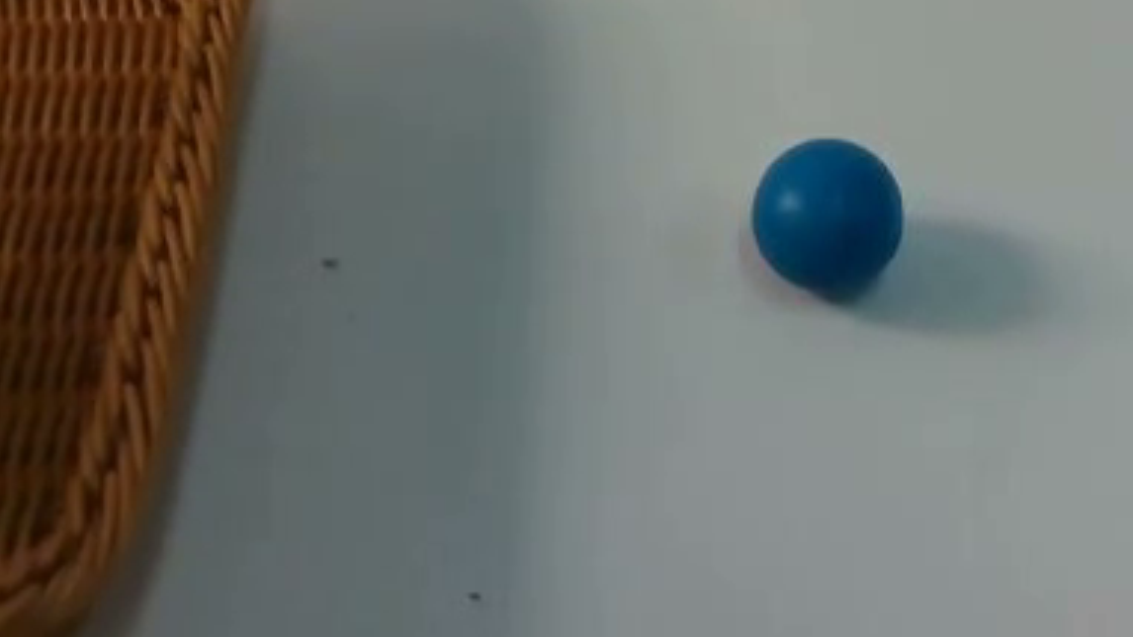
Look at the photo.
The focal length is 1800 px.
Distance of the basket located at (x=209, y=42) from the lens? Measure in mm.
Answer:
486
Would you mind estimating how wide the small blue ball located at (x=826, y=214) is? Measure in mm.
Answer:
43
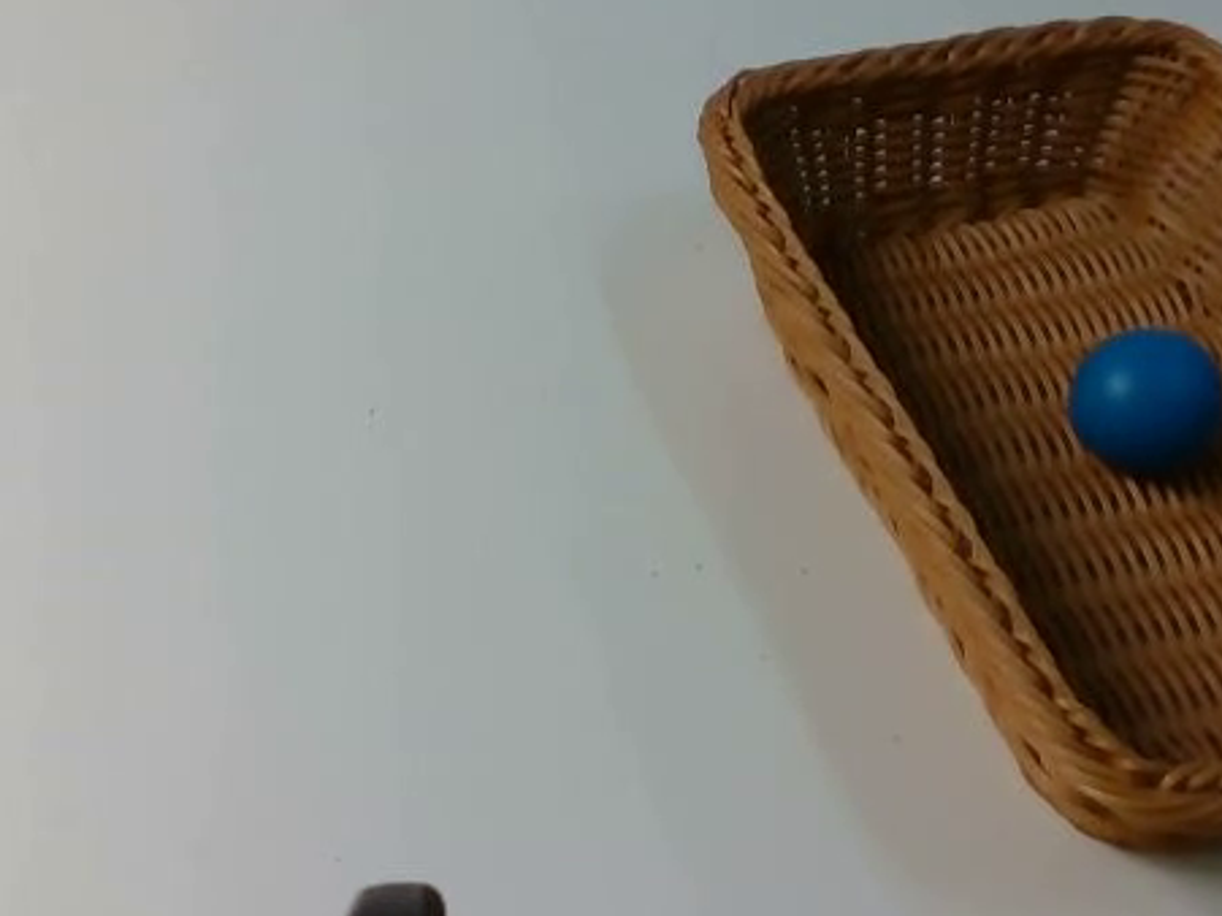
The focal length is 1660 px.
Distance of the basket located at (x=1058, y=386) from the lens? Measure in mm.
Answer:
550
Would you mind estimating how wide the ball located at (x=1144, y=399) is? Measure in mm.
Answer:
44
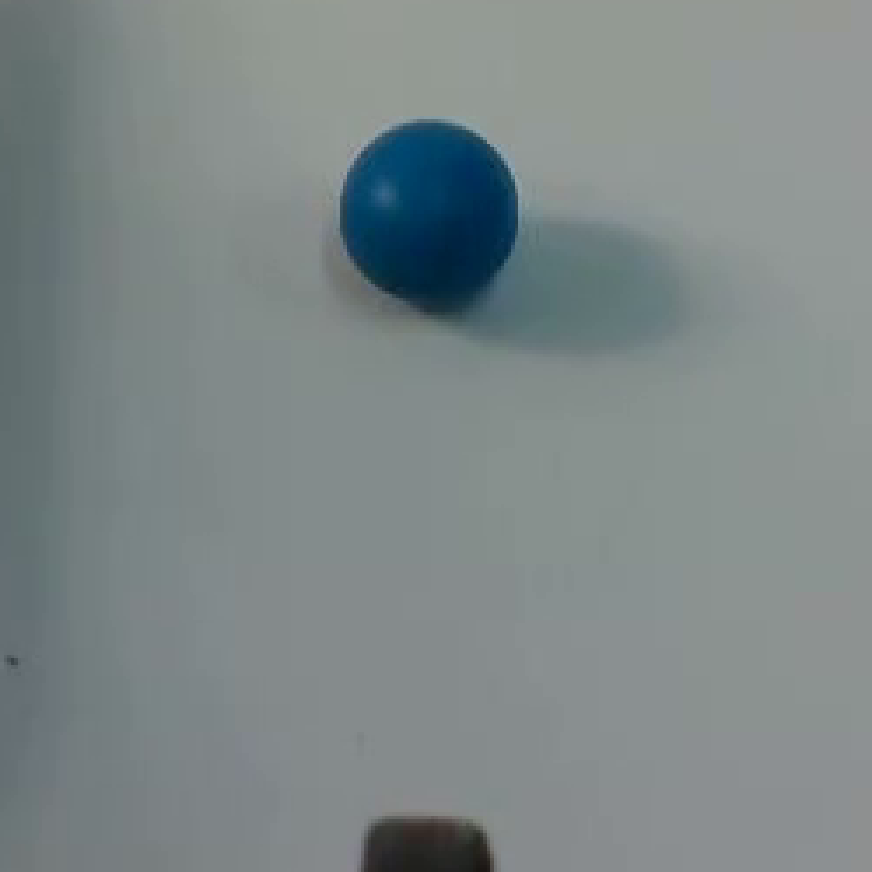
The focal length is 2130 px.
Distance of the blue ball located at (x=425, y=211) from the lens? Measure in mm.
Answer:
496
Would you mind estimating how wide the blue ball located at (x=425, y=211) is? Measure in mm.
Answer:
43
